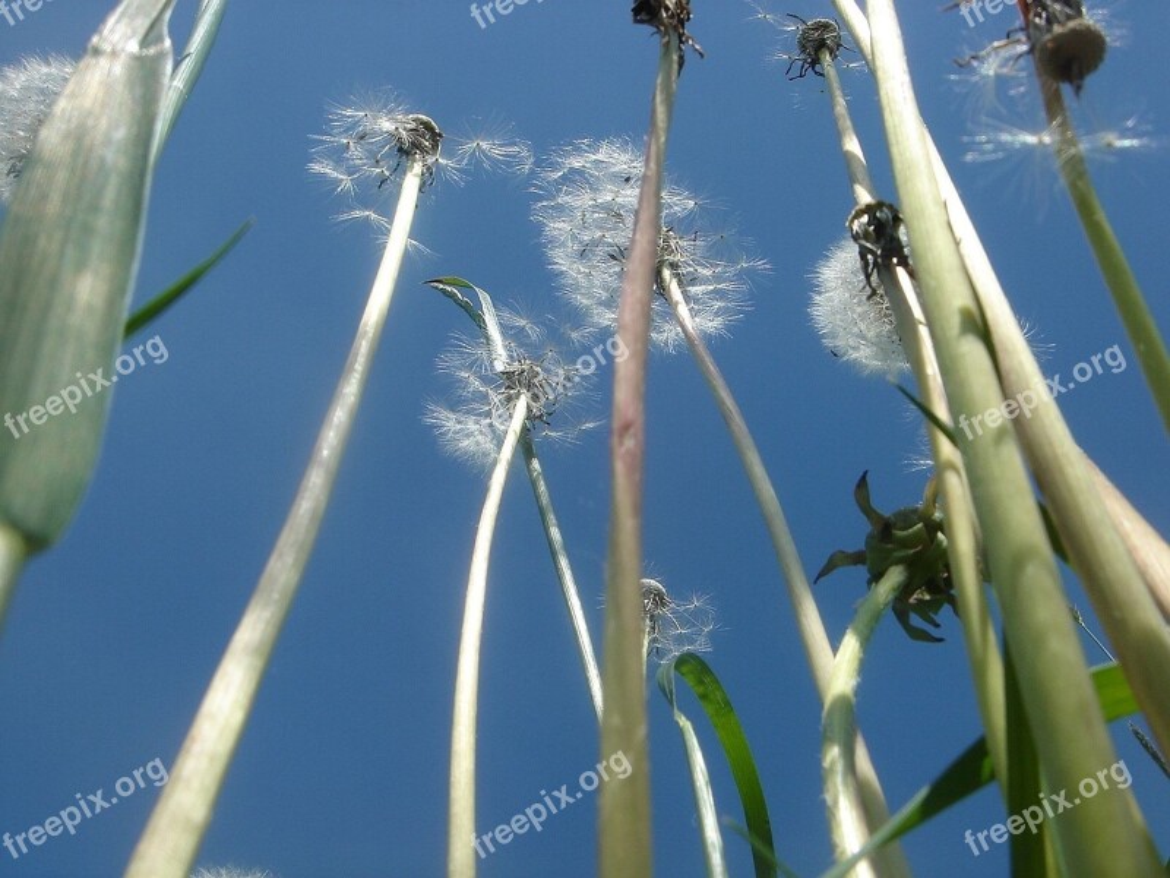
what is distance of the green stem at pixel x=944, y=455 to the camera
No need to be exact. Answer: ~34 cm
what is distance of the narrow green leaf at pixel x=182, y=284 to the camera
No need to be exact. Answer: ~32 cm
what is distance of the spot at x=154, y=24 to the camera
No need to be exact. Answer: ~30 cm
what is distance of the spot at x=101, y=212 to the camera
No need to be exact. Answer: ~27 cm
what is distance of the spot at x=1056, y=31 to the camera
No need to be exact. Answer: ~30 cm
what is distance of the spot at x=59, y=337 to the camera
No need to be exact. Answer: ~25 cm
